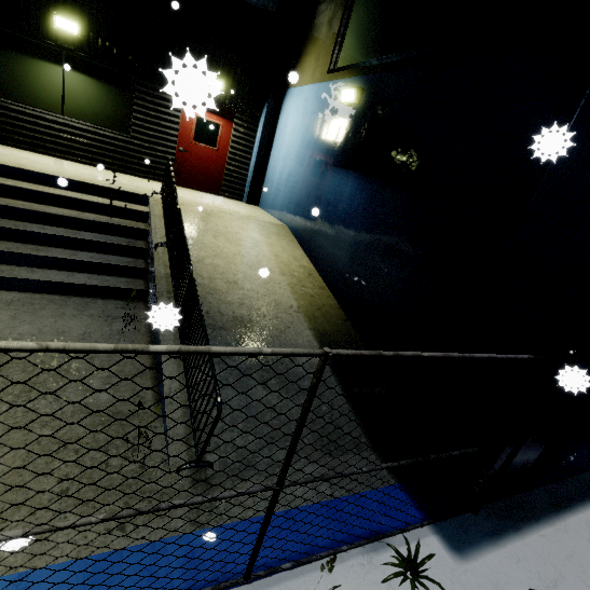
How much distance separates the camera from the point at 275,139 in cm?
1095

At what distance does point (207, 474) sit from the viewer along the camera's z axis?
3.36m

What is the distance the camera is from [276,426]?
4.11 meters

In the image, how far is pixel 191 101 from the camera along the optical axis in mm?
1066

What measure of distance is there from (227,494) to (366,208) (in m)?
5.67

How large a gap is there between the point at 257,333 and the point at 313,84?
23.2ft

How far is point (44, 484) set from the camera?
2.87 m

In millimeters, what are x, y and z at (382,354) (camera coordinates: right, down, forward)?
(529, 362, 2061)

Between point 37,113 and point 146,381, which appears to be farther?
point 37,113

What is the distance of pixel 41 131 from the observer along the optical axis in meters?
8.99

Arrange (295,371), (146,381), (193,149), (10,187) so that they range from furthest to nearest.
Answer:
(193,149) > (10,187) > (295,371) > (146,381)

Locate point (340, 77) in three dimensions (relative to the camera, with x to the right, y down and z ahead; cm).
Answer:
(102, -485, 793)

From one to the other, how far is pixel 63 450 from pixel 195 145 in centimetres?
945

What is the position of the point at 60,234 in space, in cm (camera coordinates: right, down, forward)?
(-425, -108, 642)

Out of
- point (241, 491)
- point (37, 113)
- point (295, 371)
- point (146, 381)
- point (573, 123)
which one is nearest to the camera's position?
point (241, 491)

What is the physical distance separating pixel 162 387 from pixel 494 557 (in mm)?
3996

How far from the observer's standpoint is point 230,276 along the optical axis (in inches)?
255

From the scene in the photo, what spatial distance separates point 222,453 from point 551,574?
11.8 ft

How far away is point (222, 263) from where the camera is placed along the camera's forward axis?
267 inches

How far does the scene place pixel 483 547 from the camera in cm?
342

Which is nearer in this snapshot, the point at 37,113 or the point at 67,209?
the point at 67,209

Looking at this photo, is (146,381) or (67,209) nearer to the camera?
(146,381)

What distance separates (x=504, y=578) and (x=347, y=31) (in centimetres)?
1000
